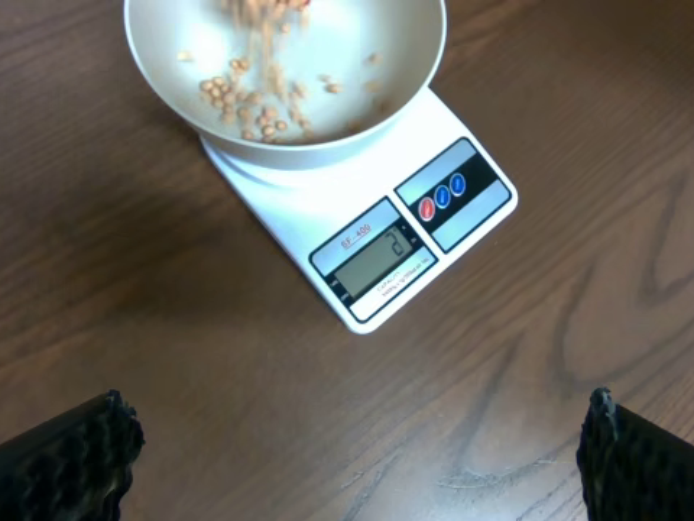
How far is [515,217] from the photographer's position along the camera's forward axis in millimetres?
335

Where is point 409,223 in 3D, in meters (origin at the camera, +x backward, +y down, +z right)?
(-0.310, -0.024, 0.042)

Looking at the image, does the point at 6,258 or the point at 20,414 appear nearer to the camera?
the point at 20,414

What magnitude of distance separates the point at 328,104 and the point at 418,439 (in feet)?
0.72

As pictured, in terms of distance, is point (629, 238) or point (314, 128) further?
point (629, 238)

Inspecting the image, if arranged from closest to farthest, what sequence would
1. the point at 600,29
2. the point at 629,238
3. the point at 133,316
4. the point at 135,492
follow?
1. the point at 135,492
2. the point at 133,316
3. the point at 629,238
4. the point at 600,29

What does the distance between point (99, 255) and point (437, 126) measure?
241mm

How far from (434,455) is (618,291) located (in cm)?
17.4

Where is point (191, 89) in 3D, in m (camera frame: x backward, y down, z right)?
(-0.287, -0.104, -0.094)

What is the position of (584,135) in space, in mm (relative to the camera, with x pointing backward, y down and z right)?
(-357, -97, 185)

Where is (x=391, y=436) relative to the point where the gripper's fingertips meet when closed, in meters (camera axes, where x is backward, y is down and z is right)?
(-0.195, 0.075, 0.025)

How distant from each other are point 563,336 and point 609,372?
39 mm

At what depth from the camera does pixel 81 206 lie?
0.32m

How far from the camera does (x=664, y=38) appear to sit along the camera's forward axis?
15.29 inches

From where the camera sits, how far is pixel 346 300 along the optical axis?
11.59 inches

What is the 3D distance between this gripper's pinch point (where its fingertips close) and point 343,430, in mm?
207

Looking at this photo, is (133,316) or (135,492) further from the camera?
(133,316)

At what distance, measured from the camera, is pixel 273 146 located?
22.5cm

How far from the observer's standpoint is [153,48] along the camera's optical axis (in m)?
0.25

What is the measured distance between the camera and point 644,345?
0.32 m

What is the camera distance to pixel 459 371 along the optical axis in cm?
30.4

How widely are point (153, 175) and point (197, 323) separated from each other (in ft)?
0.35

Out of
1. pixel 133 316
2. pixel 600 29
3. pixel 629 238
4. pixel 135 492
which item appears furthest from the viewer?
pixel 600 29

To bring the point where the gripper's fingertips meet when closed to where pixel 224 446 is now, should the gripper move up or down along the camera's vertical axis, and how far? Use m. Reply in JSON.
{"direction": "down", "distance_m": 0.078}

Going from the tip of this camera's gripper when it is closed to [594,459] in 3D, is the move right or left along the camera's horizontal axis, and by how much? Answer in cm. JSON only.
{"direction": "right", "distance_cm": 4.8}

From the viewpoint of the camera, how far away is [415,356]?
304mm

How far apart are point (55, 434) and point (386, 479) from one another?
244 millimetres
